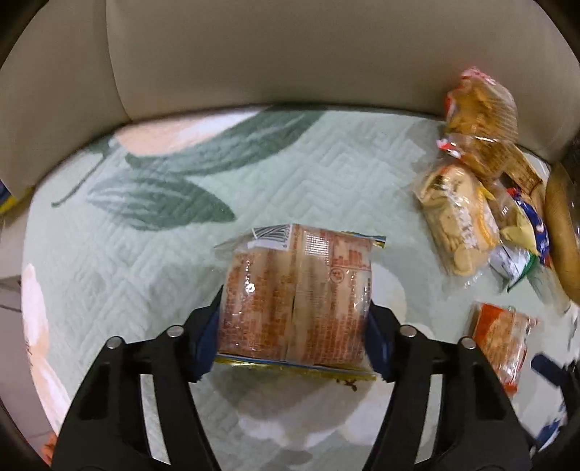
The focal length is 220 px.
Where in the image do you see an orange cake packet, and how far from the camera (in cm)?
(295, 294), 9.3 cm

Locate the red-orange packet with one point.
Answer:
(500,337)

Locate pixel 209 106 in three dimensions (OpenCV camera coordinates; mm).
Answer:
(-65, -102, 154)

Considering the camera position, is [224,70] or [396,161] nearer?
[224,70]

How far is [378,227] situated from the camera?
0.480 feet

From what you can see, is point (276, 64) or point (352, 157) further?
point (352, 157)

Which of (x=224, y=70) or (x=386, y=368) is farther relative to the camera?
(x=224, y=70)

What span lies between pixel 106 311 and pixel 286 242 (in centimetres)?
13.3

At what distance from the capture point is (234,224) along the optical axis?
5.37 inches

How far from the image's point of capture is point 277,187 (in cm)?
14.7

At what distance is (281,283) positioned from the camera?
0.308 ft

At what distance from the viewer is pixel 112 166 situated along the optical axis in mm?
136

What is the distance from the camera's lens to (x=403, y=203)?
155 mm

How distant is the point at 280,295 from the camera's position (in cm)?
9.2

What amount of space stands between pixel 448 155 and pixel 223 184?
0.175 meters

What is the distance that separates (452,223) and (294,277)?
0.387 ft

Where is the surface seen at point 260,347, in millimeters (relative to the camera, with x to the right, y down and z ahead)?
(-12, 49, 85)

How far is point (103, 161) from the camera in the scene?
0.136 meters

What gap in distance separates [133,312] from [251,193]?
0.112 m
